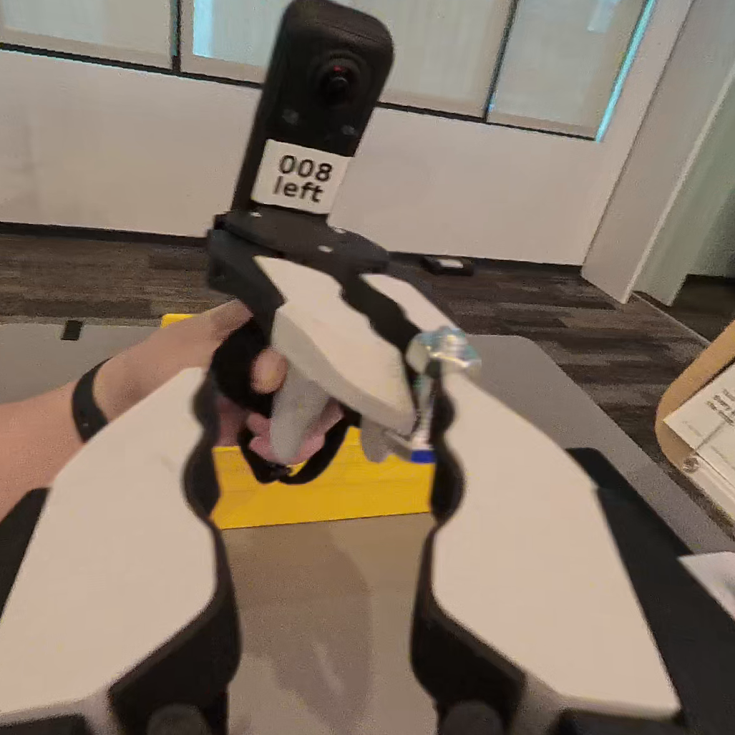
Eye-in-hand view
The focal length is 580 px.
Q1. Estimate the depth separation of point (350, 658) relative to point (143, 600). I need it in meters. Reply in plain English.
A1. The depth gap between point (143, 600) and the farther point (350, 658) is 0.333 meters.

Q2. Calculate the distance from point (143, 600) to point (350, 658). I need it in meters. Reply in plain English.
A2. The segment joining point (143, 600) and point (350, 658) has a length of 0.380 meters.

Q3. Need depth of point (694, 188) from the camera. I need it in meters. Reply in plain English.
A3. Point (694, 188) lies at roughly 3.333 meters from the camera.

Q4. How far is point (547, 426) from me, looking through this camera? I need it in meters. Reply in plain English.
A4. The estimated depth of point (547, 426) from the camera is 0.723 meters.

Q5. From the camera's point of view, is point (255, 333) or point (651, 601) farther away? Reply in plain English.
A5. Of point (651, 601) and point (255, 333), the one sitting further away is point (255, 333).

Q6. Estimate how far from the lens point (22, 341) is. I need it in meters. Reply in plain English.
A6. The camera sees point (22, 341) at a depth of 0.656 meters.

